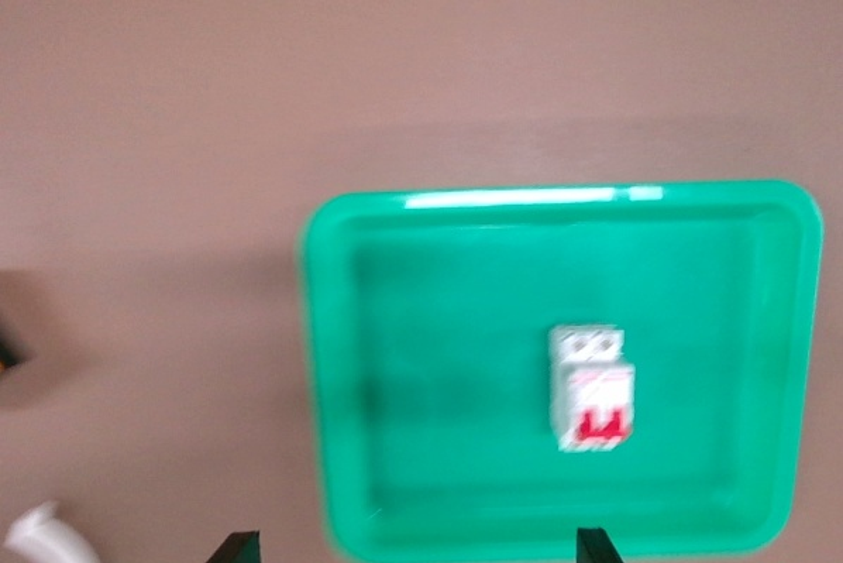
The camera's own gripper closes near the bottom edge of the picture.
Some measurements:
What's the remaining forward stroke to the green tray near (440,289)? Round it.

I'd say 0.23 meters.

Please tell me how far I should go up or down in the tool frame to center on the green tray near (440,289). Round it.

Move 0.07 meters up.

